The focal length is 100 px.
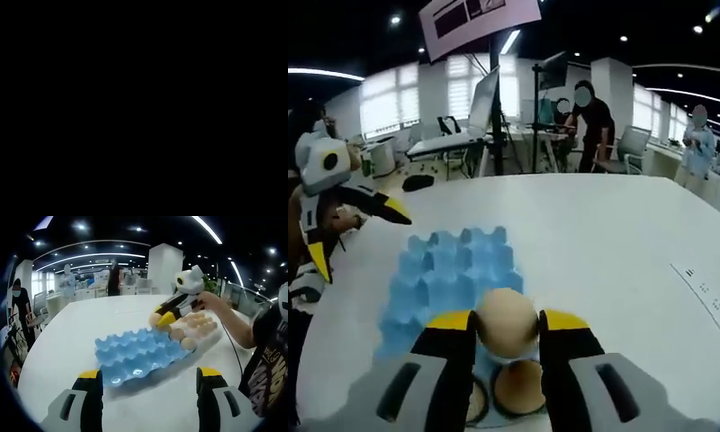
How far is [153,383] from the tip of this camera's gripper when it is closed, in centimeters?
7.2

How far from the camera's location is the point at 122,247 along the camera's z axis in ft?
10.222

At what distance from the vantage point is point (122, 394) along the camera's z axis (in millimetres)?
133

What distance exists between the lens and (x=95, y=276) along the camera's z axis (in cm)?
375.6

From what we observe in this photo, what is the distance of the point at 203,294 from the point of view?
22.9 cm

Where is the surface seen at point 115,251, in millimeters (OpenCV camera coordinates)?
(-1506, -3435, 3240)

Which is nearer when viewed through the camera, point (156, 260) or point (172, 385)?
point (172, 385)

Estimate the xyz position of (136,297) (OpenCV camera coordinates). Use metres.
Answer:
(-0.115, -0.282, 0.934)

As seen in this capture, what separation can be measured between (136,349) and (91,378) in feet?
0.446

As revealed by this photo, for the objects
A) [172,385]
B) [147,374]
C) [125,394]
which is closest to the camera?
[125,394]

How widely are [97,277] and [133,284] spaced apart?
84.65 inches

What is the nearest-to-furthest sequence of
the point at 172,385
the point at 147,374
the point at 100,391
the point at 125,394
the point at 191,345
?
the point at 100,391
the point at 125,394
the point at 172,385
the point at 147,374
the point at 191,345

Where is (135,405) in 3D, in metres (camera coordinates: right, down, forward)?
(-0.020, 0.132, 0.117)

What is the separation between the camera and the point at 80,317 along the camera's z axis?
16.67 inches

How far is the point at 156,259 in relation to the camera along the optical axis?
3.032 m

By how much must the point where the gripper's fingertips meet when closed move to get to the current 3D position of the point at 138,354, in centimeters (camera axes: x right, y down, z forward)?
(-1.5, 0.7, 5.7)

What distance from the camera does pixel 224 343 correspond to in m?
0.284

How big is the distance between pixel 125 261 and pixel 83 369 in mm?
4934

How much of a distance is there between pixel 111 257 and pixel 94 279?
177.1cm

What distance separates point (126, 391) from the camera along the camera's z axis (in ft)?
0.457

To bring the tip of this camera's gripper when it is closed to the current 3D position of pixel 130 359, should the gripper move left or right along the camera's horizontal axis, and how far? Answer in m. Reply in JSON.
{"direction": "left", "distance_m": 0.031}

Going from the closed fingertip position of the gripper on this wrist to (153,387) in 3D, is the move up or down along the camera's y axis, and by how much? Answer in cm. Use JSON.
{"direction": "down", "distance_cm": 6.5}

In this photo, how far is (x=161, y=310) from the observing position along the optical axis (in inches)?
10.87

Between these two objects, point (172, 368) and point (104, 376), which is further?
point (172, 368)

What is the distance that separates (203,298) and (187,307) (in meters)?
0.071

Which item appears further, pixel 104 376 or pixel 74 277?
pixel 74 277

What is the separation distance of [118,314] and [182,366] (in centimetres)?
39.8
